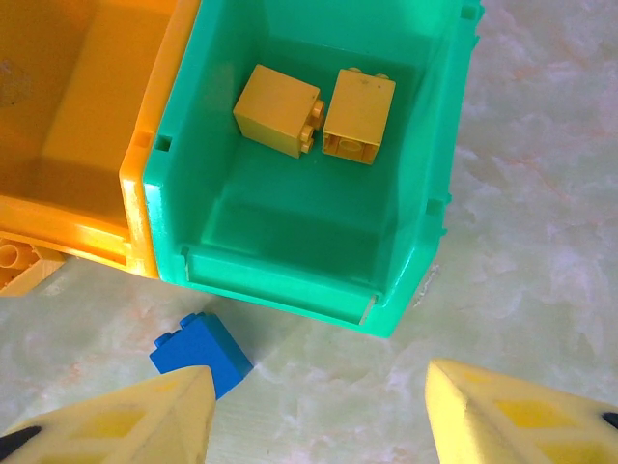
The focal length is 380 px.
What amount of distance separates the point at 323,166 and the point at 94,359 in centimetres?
17.7

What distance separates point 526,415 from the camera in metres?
0.071

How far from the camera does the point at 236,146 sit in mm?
228

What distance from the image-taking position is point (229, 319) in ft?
0.721

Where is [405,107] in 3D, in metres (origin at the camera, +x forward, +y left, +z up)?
(0.234, -0.058, 0.078)

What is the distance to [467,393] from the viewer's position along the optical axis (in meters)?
0.071

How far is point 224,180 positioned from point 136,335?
0.345 feet

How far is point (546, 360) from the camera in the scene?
0.211 metres

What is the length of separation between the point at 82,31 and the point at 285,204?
0.178 m

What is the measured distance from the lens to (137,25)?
0.249 m

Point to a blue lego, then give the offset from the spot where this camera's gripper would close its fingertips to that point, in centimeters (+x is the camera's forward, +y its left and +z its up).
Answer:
[198,353], offset (9.3, 5.8, -2.3)

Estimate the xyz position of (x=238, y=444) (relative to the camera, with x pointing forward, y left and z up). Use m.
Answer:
(0.208, 0.041, -0.118)

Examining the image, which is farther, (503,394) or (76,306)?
(76,306)

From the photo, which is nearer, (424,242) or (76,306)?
(424,242)

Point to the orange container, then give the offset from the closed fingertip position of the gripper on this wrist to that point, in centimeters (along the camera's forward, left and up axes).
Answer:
(77, 117), offset (14.6, 15.2, 11.0)

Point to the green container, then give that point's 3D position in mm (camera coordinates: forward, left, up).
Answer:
(280, 280), at (180, 15, -23)

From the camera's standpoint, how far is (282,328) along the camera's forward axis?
0.716ft

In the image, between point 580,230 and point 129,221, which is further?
point 580,230

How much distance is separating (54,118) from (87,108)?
0.069 ft

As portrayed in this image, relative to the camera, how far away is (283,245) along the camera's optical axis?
223mm
